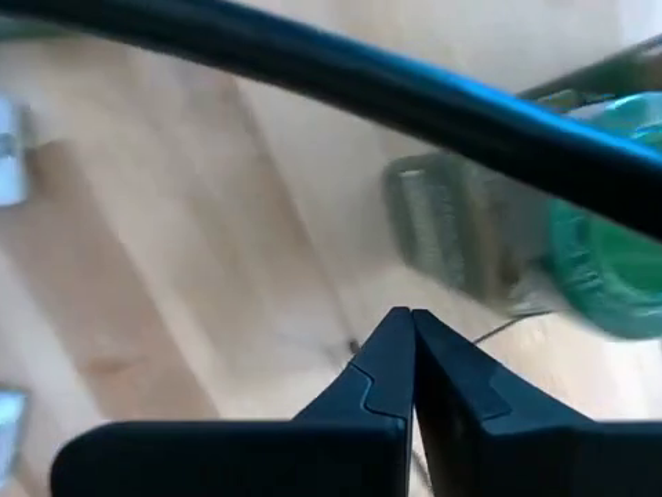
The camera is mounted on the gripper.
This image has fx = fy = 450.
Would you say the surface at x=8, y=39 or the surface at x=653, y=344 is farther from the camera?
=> I'd go with the surface at x=653, y=344.
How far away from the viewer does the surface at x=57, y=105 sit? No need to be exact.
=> It's 20 cm away.
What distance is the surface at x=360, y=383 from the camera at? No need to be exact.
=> That's 7 cm.
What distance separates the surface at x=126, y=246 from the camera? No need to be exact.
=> Roughly 21 cm from the viewpoint.
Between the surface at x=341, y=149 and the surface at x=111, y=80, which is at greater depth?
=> The surface at x=111, y=80 is the farther one.
